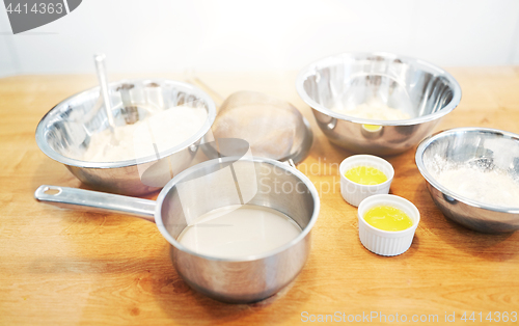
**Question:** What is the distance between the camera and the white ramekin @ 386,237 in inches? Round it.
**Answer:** 23 inches

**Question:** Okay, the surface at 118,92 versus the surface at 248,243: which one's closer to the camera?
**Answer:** The surface at 248,243

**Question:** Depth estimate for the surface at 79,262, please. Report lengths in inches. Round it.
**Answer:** 24 inches

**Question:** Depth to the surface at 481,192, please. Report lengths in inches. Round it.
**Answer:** 25 inches

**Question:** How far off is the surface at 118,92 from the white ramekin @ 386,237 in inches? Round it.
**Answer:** 16 inches

